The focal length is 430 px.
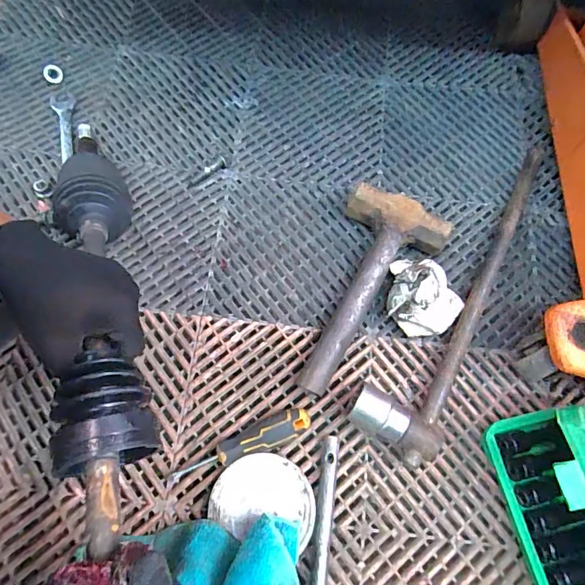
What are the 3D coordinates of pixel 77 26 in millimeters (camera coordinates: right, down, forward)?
(-327, -405, 647)

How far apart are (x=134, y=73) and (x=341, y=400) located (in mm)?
544

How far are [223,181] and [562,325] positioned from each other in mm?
426

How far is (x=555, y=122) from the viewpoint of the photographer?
0.59 meters

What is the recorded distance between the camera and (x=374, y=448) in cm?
45.6

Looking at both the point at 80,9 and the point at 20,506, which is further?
the point at 80,9

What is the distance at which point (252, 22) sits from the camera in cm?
66.4

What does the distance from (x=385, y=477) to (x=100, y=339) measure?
0.32 metres

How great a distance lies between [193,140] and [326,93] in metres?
0.21

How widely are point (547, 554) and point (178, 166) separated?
595 mm

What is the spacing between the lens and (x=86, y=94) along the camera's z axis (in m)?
0.60

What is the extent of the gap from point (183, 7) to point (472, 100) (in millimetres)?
467

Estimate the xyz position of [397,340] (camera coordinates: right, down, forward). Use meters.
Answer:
(0.123, 0.056, 0.501)

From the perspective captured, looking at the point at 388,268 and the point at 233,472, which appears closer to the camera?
the point at 233,472

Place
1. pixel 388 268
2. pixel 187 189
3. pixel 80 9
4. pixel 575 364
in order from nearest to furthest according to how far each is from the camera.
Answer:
pixel 575 364, pixel 388 268, pixel 187 189, pixel 80 9

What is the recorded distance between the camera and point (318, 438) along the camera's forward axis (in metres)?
0.45

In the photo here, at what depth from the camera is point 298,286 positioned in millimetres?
516

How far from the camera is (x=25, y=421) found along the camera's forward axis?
1.483ft

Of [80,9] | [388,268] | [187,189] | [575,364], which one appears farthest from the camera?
[80,9]

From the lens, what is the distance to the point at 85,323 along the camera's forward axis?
325mm

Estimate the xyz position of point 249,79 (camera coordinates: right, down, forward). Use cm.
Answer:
(-6.4, -31.3, 62.6)

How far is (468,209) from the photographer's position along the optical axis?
564 millimetres

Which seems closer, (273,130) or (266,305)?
(266,305)
